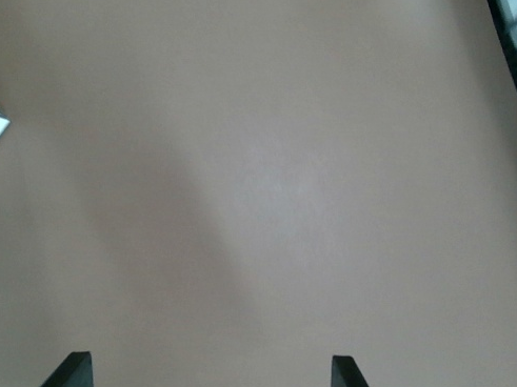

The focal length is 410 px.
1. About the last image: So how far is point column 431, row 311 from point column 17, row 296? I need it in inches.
21.2 in
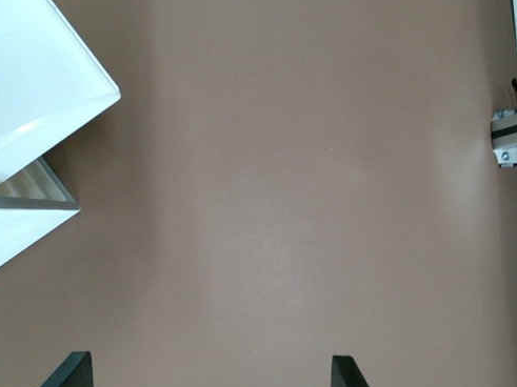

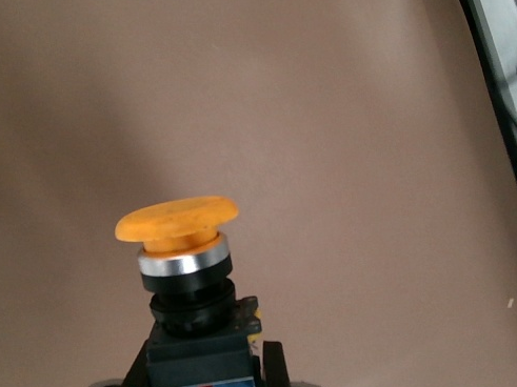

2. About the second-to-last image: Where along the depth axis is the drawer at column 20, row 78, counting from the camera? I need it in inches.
12.6 in
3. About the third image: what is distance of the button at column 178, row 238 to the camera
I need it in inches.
5.3 in
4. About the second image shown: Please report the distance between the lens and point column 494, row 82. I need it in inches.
23.1 in
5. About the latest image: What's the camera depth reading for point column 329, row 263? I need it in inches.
19.2 in
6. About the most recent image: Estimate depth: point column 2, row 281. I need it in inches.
16.8 in
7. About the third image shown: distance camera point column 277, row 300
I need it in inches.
19.0 in
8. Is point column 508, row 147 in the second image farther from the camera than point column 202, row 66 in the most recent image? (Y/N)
Y
